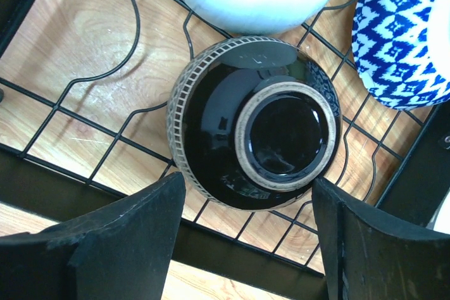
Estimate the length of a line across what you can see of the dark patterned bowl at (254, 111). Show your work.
Physical span ≈ 8.9 cm
Edges: (193, 184), (312, 60)
Span in pixels = √((312 − 193)² + (184 − 60)²) = 172 px
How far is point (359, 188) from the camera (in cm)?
24.4
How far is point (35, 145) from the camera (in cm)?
17.2
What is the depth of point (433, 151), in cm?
22.2
